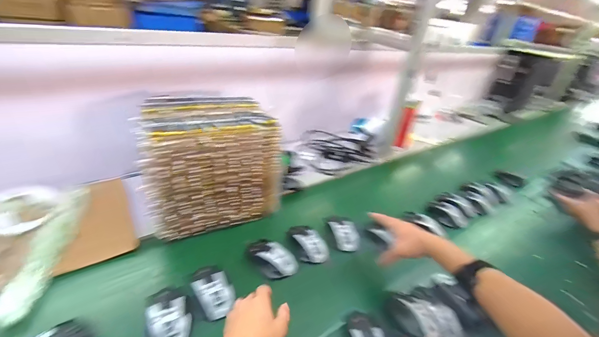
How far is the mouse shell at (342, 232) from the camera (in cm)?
73.6
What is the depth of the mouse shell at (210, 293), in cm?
55.4
